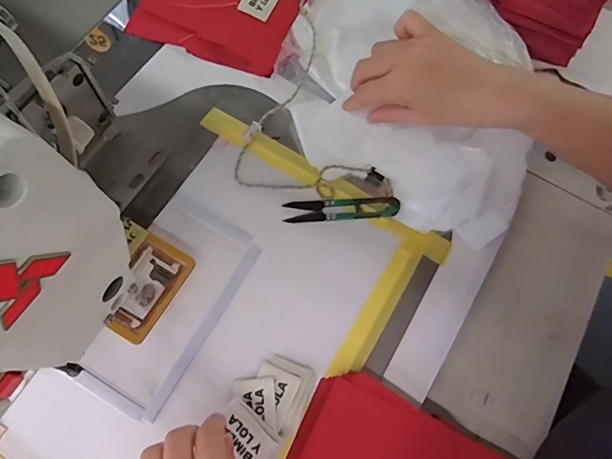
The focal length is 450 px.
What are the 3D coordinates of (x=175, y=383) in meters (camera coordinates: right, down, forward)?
(-0.107, 0.126, 0.368)

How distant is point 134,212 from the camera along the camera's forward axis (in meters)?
0.403

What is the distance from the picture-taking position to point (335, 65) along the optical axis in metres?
0.443

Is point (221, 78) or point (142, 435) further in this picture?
point (221, 78)

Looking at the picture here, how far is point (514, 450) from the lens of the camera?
37.9 centimetres

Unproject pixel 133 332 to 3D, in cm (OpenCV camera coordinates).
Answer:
(-13.5, 8.1, 35.2)

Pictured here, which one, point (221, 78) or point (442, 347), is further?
point (221, 78)

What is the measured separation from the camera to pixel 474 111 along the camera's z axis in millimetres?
358

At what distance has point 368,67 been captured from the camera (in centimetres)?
38.3

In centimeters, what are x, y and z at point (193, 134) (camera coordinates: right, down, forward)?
(-10.8, -9.1, 43.1)

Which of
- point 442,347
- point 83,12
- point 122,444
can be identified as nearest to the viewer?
point 122,444

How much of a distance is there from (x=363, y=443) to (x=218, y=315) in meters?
0.154

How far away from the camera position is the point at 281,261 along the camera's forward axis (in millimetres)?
402

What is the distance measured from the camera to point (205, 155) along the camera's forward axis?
0.430 metres

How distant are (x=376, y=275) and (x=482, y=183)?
134mm

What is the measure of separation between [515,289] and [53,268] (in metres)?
0.375

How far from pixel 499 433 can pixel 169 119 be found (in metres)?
0.405

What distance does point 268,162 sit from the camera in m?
0.429

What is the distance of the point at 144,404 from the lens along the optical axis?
35.6cm

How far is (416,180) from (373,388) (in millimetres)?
192

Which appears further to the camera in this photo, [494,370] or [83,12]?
[83,12]

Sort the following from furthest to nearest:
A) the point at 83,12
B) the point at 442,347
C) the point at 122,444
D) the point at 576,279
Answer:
1. the point at 83,12
2. the point at 576,279
3. the point at 442,347
4. the point at 122,444

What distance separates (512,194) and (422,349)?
17.0 cm
